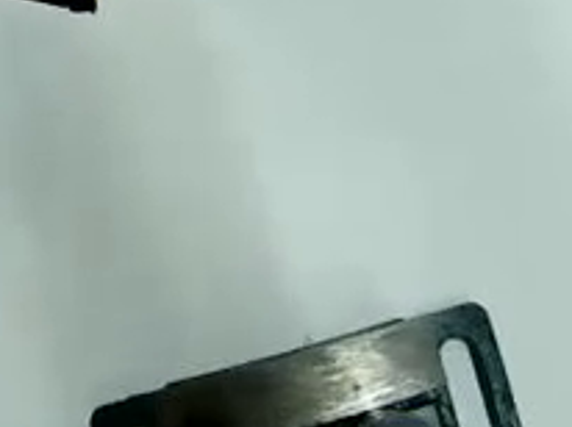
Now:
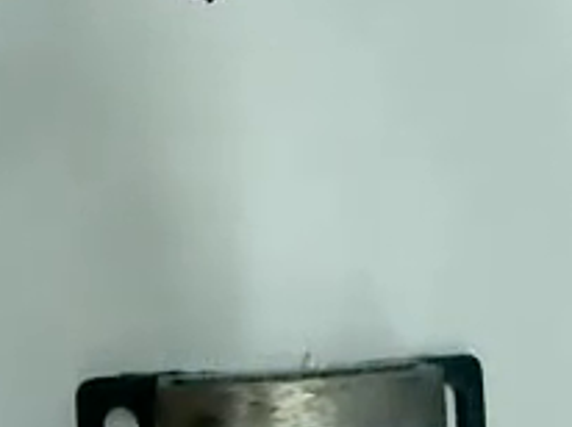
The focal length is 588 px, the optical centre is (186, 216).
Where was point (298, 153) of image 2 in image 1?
[259, 148]
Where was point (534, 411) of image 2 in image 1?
[560, 346]
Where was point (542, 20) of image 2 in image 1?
out of view
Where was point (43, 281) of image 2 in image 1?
[42, 322]
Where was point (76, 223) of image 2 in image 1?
[63, 261]
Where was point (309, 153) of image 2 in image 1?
[270, 145]
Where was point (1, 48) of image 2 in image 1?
out of view
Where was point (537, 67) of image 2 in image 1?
[481, 7]
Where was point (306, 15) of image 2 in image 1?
[242, 18]
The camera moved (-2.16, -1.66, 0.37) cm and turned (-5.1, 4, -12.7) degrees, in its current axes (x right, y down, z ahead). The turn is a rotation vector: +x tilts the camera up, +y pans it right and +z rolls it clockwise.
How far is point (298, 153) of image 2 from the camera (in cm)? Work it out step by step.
Match in image 1: (259, 148)
Lens distortion: small
Corrected for the turn = (259, 148) rotated by (5.1, -4, 12.7) degrees = (238, 109)
Parallax in x = 238 - 298 = -60 px
Pixels from centre = 238 - 186 = 52 px
Depth = (focal length · move right - pixels from centre · move ahead) / parallax = (588 · (-2.16) - 52 · 0.37) / (-60) = (-1270.08 - 19.24) / (-60) = -1289.32 / (-60) = 21.5 cm
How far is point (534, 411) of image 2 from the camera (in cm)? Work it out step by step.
Match in image 1: (560, 346)
Lens distortion: too large to triangulate
Depth by eye ≈ 18.3 cm
